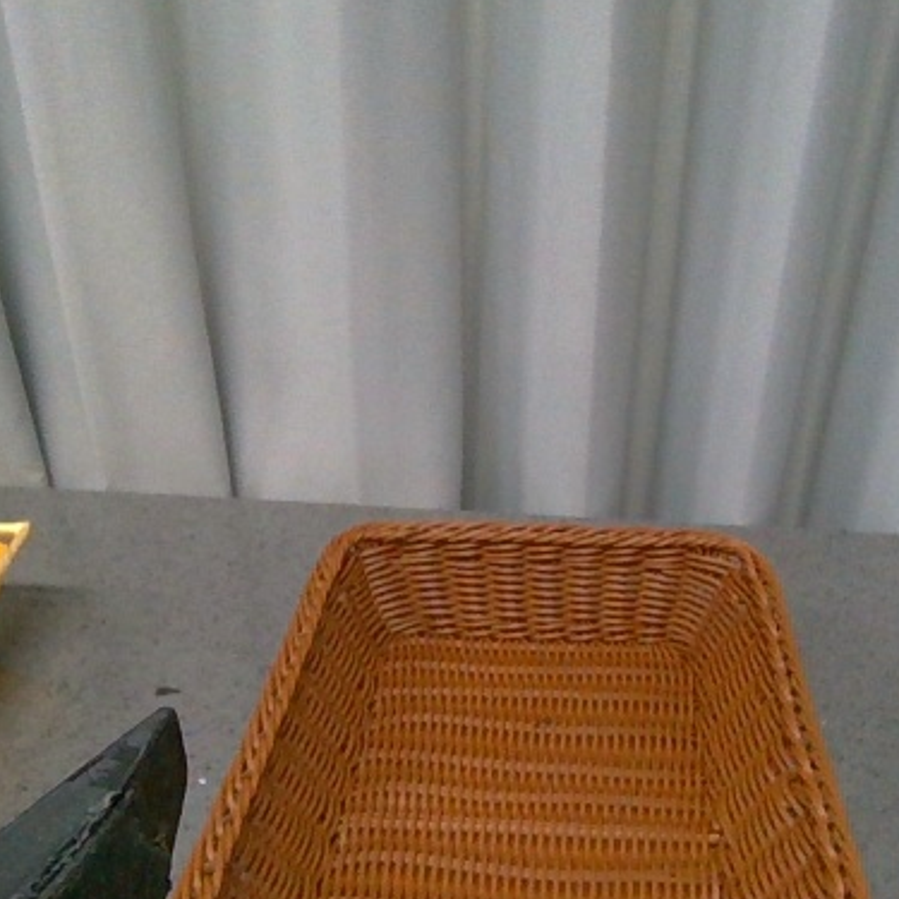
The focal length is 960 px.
Quick check: fingertips to the basket at <523, 837>, along the approach axis, how far, in mm? -> 221 mm.
